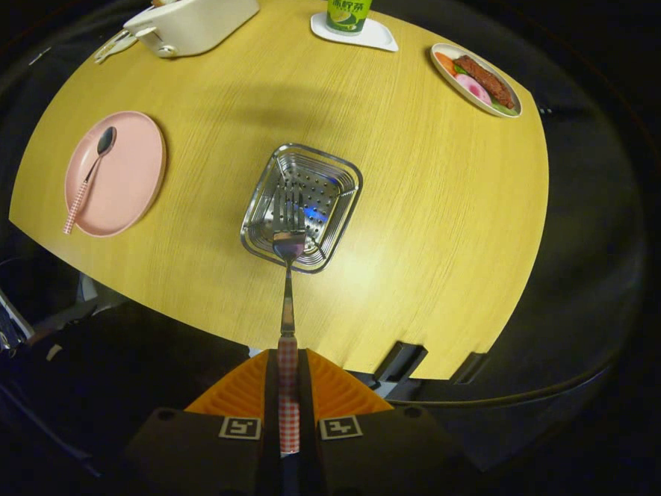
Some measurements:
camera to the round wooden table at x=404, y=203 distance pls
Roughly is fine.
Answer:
30 cm from the camera.
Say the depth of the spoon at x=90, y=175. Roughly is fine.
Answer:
Maybe 23 cm.
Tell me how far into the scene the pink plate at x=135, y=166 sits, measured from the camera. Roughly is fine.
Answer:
Its depth is about 24 cm.
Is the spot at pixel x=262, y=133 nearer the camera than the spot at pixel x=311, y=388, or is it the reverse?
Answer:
The spot at pixel x=311, y=388 is closest.
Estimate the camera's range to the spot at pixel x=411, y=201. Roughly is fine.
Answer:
I'd estimate 30 cm.
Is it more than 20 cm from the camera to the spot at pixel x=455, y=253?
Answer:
yes
